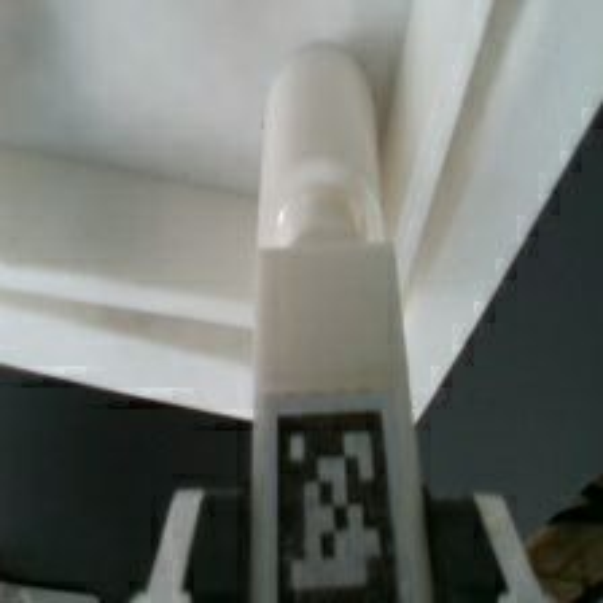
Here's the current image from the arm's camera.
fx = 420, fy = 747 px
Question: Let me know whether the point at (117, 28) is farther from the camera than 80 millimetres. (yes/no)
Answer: yes

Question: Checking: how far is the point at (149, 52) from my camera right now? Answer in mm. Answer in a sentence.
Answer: It's roughly 115 millimetres from the lens.

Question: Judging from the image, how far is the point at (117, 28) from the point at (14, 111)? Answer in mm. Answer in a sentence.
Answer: They're about 36 millimetres apart.

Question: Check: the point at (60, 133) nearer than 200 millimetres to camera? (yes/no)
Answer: yes

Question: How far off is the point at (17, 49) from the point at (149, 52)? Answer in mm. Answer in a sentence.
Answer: My estimate is 36 millimetres.

